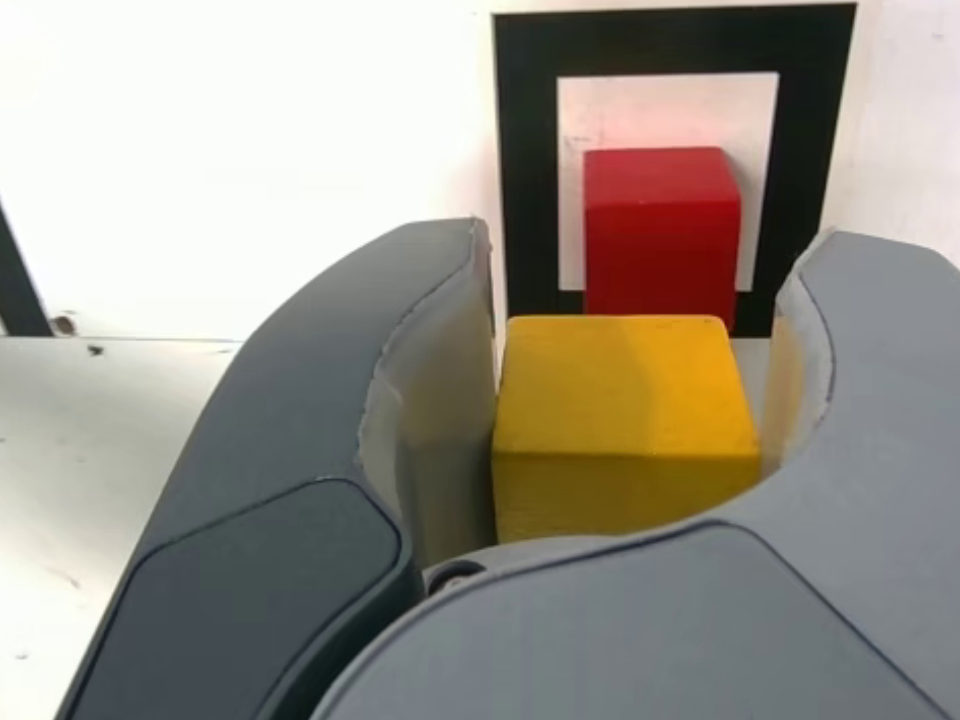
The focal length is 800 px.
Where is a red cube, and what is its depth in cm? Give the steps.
Position in the image: (662, 207)
Edge pixels: (585, 238), (737, 238)
Span in pixels = 737 - 585 = 152 px
Real span ~ 3.9 cm
Distance from the camera = focal length * real span / span in pixels = 800 * 3.9 / 152 = 20.5 cm
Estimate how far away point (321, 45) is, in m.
0.23
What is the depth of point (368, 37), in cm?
22.6
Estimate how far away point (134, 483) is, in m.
0.33
